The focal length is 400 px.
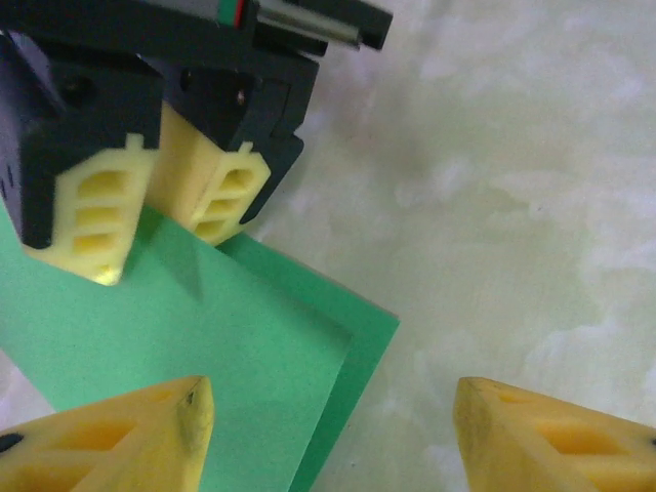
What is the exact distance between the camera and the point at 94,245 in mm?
106

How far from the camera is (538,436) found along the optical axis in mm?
65

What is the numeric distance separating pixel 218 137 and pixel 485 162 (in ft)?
0.28

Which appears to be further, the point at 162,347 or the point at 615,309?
the point at 162,347

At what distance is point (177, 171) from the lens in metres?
0.12

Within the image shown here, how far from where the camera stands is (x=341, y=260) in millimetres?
140

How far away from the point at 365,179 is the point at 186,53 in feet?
0.27

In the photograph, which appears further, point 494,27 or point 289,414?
point 494,27

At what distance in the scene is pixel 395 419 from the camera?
118 millimetres

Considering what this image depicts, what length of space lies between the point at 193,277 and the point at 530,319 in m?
0.10

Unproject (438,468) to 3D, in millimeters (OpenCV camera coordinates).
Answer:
(30, 62, 111)

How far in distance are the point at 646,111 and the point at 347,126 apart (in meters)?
0.10

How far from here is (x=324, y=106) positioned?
0.16m

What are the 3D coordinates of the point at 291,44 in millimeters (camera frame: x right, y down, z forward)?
(-9, -51, 101)

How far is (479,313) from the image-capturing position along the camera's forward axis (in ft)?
0.39

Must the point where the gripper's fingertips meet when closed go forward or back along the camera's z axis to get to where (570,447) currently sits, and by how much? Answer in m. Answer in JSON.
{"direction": "back", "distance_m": 0.024}

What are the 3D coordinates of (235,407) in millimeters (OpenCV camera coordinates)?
(-28, 48, 119)

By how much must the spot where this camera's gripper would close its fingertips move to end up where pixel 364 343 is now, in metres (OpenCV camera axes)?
(0.010, 0.001, 0.033)

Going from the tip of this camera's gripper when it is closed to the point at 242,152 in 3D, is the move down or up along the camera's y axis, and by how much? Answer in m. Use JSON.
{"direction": "up", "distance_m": 0.054}

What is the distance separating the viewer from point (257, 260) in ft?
0.50

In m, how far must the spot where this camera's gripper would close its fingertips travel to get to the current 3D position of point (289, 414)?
0.03

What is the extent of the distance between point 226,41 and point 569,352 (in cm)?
11.4

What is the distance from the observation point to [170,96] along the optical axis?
0.12 meters

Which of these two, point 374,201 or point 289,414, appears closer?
point 289,414
